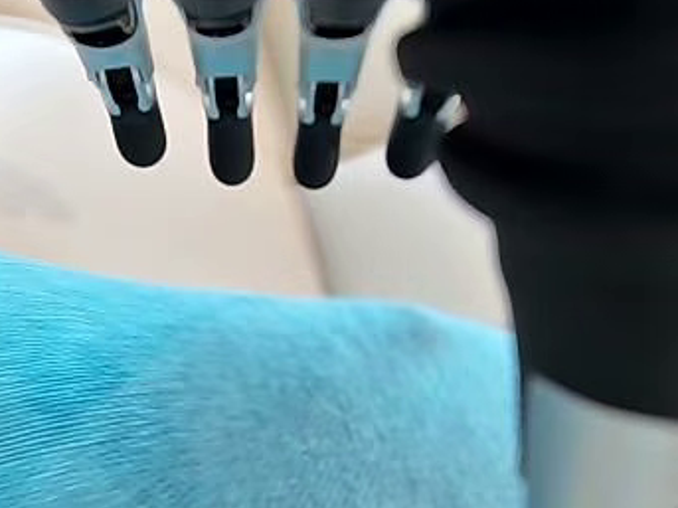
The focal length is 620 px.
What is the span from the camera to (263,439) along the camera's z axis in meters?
0.161

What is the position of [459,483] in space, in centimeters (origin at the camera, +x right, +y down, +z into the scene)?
(3.3, 6.3, 16.9)

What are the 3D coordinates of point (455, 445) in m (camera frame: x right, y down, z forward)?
(0.033, 0.055, 0.177)

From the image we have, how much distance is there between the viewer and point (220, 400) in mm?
173

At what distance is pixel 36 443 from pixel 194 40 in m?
0.112

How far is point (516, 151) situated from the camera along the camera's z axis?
61mm

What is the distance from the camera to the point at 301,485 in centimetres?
15.6

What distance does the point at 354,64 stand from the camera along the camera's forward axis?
0.518ft

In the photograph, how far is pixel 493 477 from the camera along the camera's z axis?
174mm

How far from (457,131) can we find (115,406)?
5.32 inches

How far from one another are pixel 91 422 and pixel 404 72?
0.445 ft

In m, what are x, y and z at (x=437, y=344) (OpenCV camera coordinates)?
(0.032, 0.029, 0.198)

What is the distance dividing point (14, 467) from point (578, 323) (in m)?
0.144

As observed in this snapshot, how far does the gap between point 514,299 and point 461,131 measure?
0.020m

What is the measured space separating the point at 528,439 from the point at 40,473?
12.9cm

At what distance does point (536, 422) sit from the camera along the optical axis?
7.1 cm

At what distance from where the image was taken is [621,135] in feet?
0.173

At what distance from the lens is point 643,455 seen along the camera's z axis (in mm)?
65
